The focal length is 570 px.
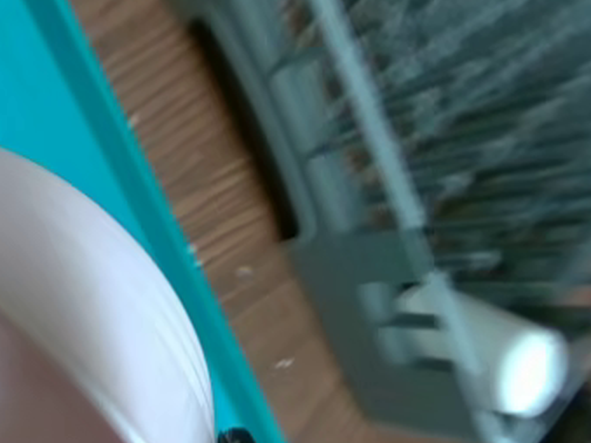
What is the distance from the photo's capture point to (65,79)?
297mm

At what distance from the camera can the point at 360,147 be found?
1.048ft

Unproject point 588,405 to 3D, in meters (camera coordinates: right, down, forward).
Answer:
(0.284, 0.181, 0.589)

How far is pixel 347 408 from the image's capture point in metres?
0.42

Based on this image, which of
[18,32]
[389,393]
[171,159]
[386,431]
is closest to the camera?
[18,32]

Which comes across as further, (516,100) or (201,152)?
(516,100)

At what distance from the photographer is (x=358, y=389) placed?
0.41 m

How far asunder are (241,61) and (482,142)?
268 mm

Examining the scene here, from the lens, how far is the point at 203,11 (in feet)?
1.10

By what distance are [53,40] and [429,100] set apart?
0.31m

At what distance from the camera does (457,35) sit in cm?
51.0

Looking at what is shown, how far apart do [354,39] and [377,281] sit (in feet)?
0.63

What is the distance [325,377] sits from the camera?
0.41 metres

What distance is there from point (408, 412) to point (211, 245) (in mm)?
174

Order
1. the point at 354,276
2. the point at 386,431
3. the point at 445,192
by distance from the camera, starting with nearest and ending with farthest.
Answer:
the point at 354,276
the point at 386,431
the point at 445,192

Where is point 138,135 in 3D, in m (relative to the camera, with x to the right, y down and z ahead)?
(-0.093, -0.051, 0.327)

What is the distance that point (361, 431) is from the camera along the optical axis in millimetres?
428

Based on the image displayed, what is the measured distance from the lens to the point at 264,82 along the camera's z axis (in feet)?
1.10

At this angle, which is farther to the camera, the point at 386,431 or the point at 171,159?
the point at 386,431

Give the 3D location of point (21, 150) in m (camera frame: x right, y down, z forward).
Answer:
(-0.141, -0.037, 0.278)

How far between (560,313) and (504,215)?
0.10 metres

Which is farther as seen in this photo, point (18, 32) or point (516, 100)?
point (516, 100)

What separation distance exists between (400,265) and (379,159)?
6.5cm
